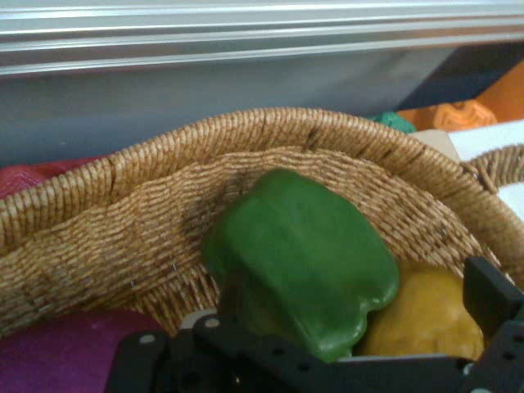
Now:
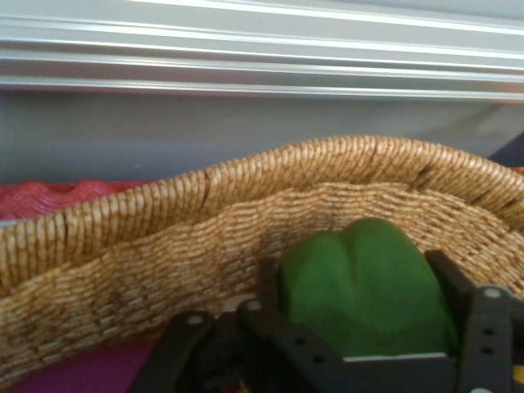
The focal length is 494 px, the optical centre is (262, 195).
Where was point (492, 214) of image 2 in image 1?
[374, 163]
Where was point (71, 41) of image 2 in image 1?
out of view
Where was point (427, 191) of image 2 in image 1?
[318, 150]
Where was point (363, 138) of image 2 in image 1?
[252, 112]
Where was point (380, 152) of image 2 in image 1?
[269, 122]
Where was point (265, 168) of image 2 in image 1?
[166, 149]
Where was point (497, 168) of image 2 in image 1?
[371, 125]
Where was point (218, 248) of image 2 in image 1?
[136, 223]
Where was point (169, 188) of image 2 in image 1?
[77, 178]
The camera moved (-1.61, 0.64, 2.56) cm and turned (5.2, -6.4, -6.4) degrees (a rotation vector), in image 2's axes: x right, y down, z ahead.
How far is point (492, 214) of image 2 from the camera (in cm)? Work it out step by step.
Same point in image 1: (374, 163)
Lens distortion: small
Corrected for the turn = (374, 163) rotated by (-5.2, 6.4, 6.4) degrees = (434, 224)
Disparity in x = 434 - 492 = -58 px
Pixels from centre = 434 - 262 = 172 px
Depth = (focal length × move right - pixels from centre × move ahead) / disparity = (494 × (-1.61) - 172 × 2.56) / (-58) = (-795.34 - 440.32) / (-58) = -1235.66 / (-58) = 21.3 cm
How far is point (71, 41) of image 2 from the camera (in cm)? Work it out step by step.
Same point in image 1: out of view, so can't triangulate
Estimated depth ≈ 34.0 cm
